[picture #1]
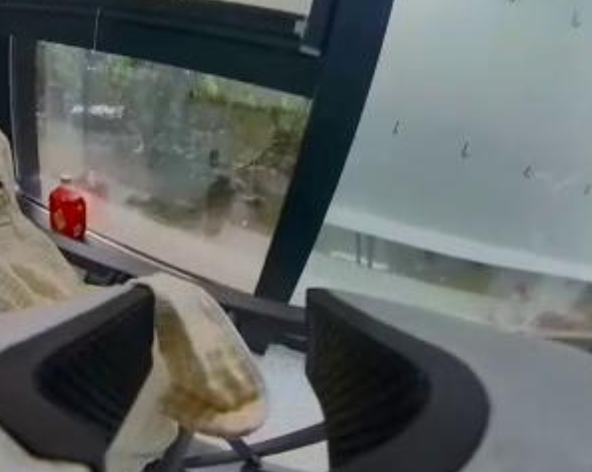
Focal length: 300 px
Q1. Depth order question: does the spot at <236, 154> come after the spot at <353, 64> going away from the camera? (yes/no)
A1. Yes

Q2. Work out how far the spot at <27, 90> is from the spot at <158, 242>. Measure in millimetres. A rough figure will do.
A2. 608 millimeters

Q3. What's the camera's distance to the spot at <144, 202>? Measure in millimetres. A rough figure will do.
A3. 733 millimeters

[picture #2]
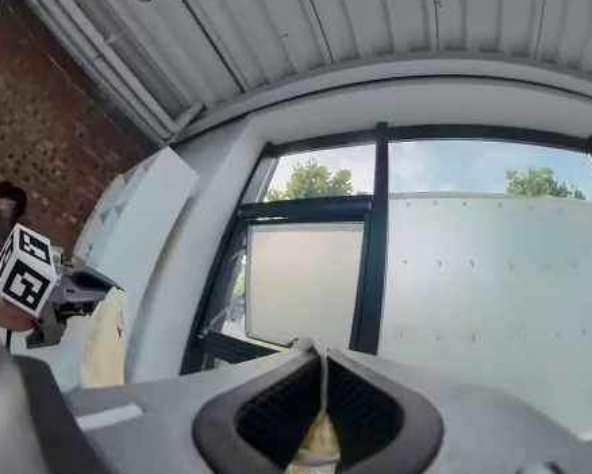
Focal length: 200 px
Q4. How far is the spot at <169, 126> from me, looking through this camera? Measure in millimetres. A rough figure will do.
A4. 1547 millimeters

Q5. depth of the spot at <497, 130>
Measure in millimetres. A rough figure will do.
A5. 873 millimeters

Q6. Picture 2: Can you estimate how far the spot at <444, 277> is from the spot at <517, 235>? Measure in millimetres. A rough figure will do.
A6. 443 millimeters

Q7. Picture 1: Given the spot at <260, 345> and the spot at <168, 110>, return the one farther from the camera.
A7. The spot at <260, 345>

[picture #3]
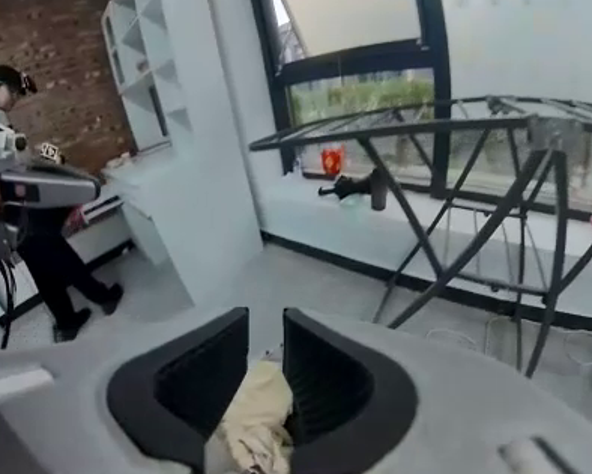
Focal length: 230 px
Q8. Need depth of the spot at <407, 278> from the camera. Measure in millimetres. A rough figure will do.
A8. 1101 millimeters

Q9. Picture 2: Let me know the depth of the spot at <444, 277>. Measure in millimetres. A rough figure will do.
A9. 725 millimeters

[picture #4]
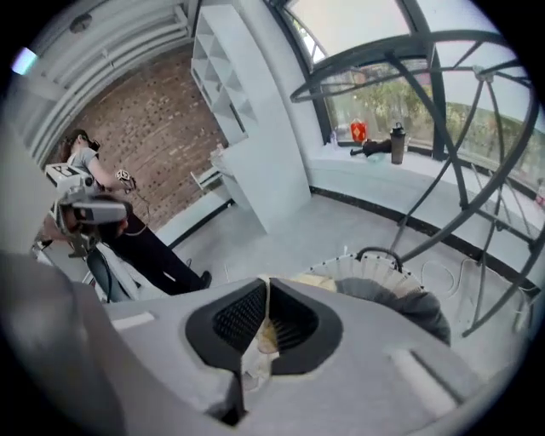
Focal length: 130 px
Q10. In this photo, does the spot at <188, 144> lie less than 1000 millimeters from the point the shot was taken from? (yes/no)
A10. No

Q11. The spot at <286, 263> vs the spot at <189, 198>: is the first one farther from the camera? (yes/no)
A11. No

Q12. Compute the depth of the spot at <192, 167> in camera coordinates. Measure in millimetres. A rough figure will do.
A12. 1523 millimeters

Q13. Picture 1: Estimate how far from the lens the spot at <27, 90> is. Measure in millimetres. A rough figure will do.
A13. 577 millimeters

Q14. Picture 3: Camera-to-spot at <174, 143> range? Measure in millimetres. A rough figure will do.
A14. 1082 millimeters

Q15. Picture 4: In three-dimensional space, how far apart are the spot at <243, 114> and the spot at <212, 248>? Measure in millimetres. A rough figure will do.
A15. 1339 millimeters

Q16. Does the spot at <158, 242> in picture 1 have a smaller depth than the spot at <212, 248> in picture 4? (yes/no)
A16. Yes

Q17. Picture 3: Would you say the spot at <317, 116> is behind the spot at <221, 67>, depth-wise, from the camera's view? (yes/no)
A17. Yes

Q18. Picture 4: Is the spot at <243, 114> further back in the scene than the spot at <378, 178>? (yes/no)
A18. Yes

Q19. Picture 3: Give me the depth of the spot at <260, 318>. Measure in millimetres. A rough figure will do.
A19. 1098 millimeters

